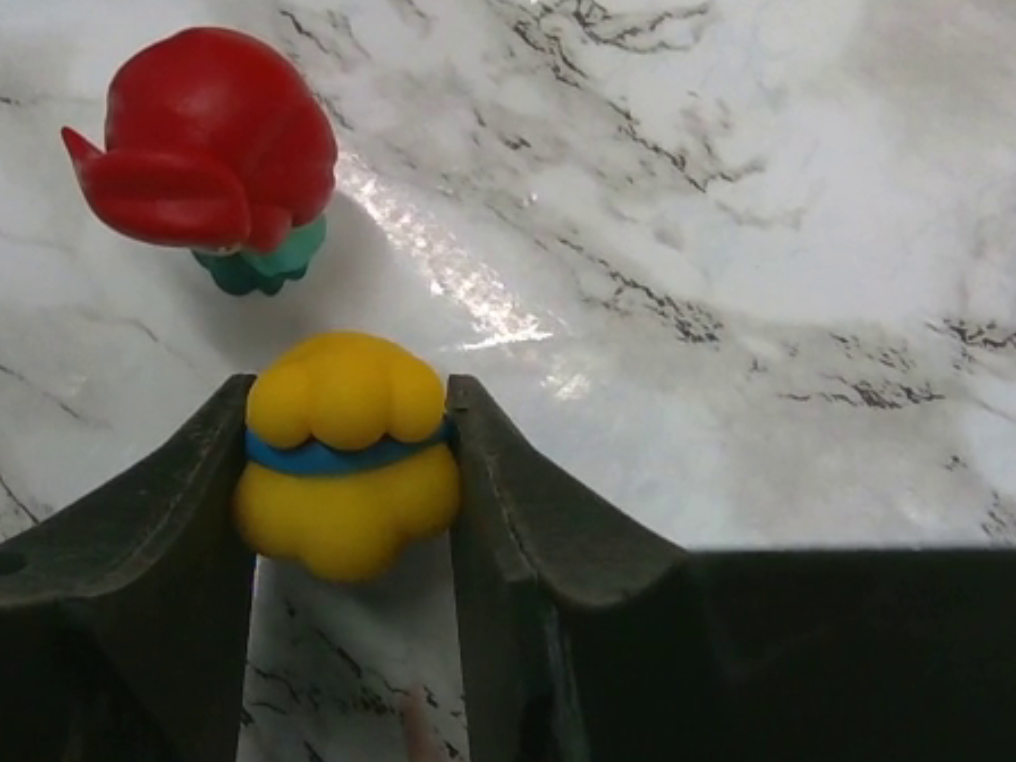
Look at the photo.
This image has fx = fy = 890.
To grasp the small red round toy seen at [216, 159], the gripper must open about 3.5 cm.
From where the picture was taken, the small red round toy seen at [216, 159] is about 11.9 cm away.
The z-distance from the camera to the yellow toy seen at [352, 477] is 11.4 cm.
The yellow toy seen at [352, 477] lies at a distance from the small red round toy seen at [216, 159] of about 4.5 cm.
